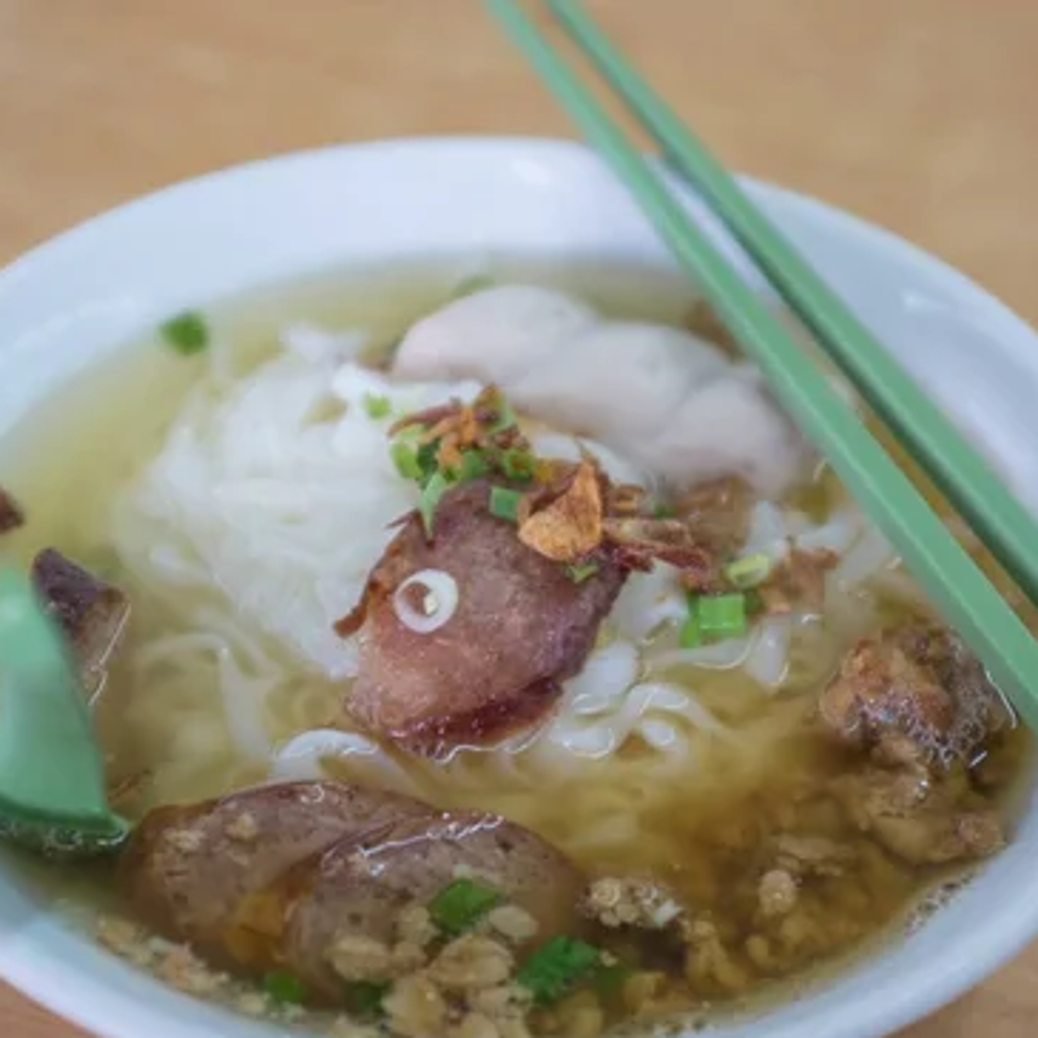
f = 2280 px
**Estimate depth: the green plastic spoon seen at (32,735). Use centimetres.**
~27.6 cm

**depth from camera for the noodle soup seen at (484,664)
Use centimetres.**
~30.0 cm

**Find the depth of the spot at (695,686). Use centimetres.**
~32.0 cm

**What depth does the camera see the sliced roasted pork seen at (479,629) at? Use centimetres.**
~29.9 cm

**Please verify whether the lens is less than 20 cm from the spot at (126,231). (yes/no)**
no

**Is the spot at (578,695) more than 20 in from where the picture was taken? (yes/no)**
no

